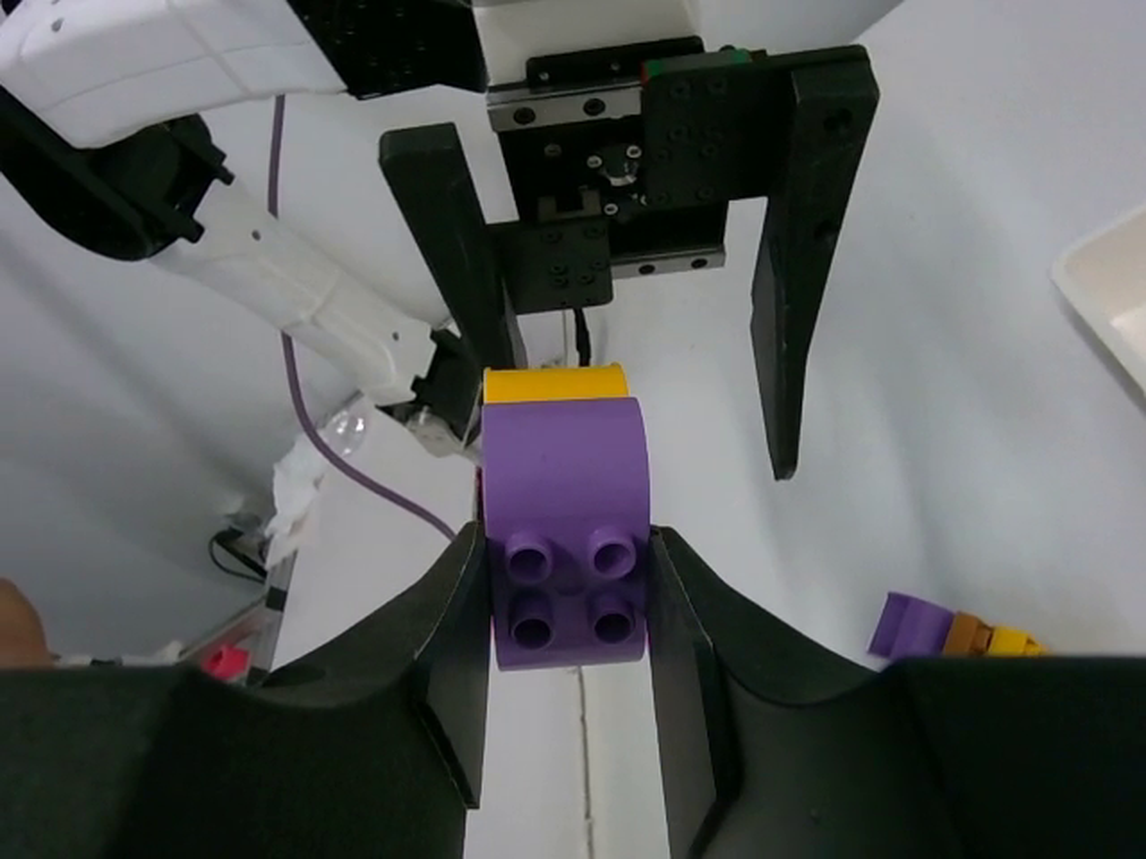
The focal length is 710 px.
How wide is the purple lego @ <566, 460>, so I know how far to open the claw?
(A) 14 mm
(B) 31 mm
(C) 67 mm
-> B
From the image, estimate how long the purple lego @ <566, 460> really is.
(A) 31 mm
(B) 53 mm
-> B
If you measured from the camera, would the yellow curved lego @ <563, 383> or the purple lego @ <566, 460> be closer?
(A) the yellow curved lego
(B) the purple lego
-> B
